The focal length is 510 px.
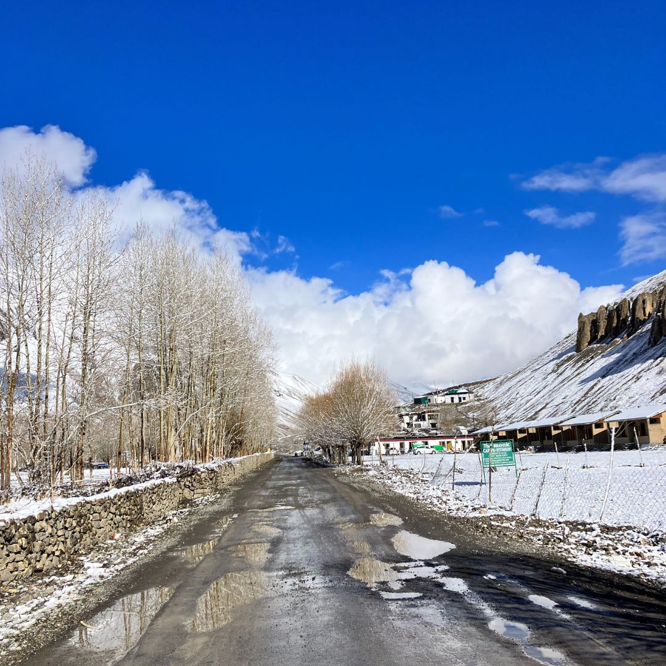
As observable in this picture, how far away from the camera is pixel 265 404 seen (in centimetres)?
5144

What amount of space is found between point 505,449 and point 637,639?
1637cm

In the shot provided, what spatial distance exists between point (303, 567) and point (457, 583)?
110 inches

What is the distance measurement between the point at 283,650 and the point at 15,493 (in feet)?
28.0

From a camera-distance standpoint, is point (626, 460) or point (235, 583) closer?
point (235, 583)

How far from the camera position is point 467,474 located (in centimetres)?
2845

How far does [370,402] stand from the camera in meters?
49.1

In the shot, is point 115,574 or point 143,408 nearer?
point 115,574

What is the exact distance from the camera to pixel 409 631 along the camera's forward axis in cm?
561

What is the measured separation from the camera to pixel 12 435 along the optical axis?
10969 millimetres

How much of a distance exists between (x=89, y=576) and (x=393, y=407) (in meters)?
51.5

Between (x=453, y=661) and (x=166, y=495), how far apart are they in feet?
49.7

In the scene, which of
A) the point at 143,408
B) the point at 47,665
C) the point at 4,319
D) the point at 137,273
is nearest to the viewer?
the point at 47,665

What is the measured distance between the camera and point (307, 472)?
4359cm

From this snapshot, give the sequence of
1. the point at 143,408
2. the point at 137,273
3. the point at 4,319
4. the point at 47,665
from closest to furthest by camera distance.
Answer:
the point at 47,665
the point at 4,319
the point at 143,408
the point at 137,273

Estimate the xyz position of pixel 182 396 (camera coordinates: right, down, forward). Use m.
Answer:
(-7.17, 3.03, 24.19)

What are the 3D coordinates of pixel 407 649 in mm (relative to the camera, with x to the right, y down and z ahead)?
(746, 3178, 5105)

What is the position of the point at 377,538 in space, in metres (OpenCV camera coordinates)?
(0.99, 4.56, 11.29)

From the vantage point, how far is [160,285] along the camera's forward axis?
23.0m

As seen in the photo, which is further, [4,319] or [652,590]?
[4,319]

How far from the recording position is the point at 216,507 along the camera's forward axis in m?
19.1

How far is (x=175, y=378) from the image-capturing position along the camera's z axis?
2498cm

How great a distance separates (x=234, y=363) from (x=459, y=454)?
34.2 m
